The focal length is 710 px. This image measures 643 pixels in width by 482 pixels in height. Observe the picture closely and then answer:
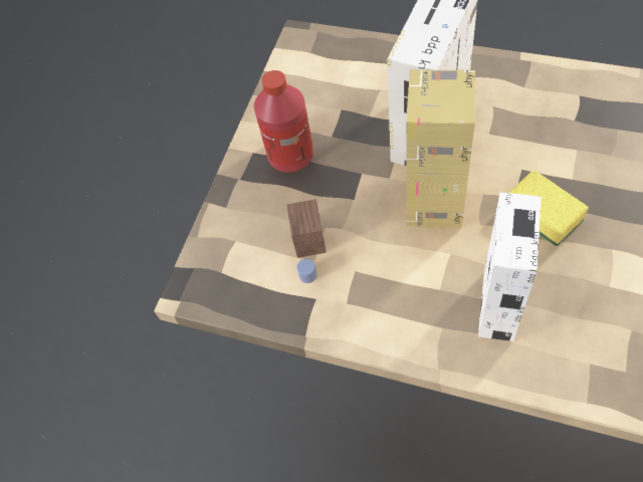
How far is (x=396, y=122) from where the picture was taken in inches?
35.41

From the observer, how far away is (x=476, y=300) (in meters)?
0.860

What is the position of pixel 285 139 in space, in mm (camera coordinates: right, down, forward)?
(-47, -133, 925)

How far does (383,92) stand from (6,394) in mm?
1156

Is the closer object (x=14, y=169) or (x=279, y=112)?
(x=279, y=112)

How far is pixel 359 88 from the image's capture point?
1.051 m

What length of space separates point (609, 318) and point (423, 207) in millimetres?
254

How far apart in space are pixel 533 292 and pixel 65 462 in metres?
1.137

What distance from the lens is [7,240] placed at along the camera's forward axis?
6.076 ft

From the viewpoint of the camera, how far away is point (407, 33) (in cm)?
82.7

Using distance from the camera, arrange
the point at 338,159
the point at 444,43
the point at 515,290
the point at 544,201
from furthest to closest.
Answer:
the point at 338,159
the point at 544,201
the point at 444,43
the point at 515,290

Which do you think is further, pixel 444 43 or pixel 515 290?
pixel 444 43

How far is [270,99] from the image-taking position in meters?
0.887

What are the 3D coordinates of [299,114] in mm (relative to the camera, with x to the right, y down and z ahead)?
(-28, -161, 905)

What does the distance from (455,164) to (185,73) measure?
4.804 feet

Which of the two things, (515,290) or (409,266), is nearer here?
(515,290)

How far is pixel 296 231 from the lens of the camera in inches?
34.29

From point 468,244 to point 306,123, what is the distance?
0.864 feet

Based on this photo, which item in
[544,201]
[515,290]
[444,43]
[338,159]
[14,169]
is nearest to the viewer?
[515,290]

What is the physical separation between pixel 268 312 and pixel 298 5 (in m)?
1.541

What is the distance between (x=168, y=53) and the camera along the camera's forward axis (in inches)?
84.29

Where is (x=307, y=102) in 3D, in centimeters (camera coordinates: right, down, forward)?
(-2.0, -20.4, 104.8)

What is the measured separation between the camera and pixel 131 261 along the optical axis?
1779 millimetres
